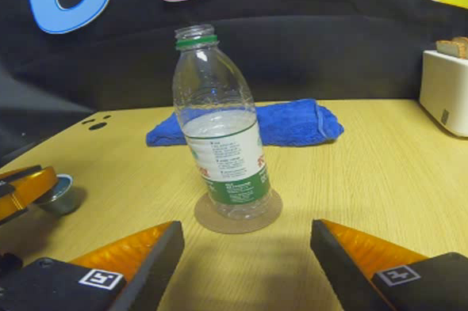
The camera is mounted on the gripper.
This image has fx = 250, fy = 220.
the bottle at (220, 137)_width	6.5cm
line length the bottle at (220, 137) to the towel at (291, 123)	26.7cm
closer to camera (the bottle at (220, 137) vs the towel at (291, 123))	the bottle
